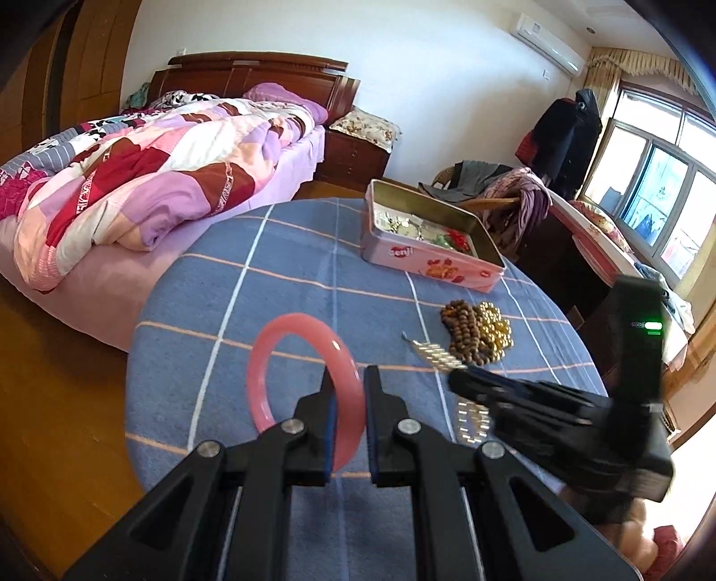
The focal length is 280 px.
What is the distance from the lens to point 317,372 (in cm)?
20.0

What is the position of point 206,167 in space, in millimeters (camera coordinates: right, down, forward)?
(-340, -326, 530)

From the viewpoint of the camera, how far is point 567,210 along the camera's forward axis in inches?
43.30

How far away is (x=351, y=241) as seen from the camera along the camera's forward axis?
345mm

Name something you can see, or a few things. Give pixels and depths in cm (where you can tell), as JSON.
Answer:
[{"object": "quilted bed", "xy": [148, 179], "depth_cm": 41.0}, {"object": "pink bangle", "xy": [309, 380]}]

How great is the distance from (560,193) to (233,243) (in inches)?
94.93

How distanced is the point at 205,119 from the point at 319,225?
1072 millimetres

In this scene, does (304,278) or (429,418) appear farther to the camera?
(304,278)

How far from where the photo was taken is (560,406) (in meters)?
0.134

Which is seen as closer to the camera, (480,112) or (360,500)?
(360,500)

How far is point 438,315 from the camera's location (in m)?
0.290

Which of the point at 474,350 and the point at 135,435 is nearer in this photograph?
the point at 135,435

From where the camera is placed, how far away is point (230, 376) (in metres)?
0.171

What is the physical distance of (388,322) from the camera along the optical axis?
0.858 ft

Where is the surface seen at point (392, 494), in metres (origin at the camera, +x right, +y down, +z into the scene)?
(0.027, 0.121, 0.142)

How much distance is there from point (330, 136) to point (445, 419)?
2130mm

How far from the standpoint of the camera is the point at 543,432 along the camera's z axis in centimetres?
8.8

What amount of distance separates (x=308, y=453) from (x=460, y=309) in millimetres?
246
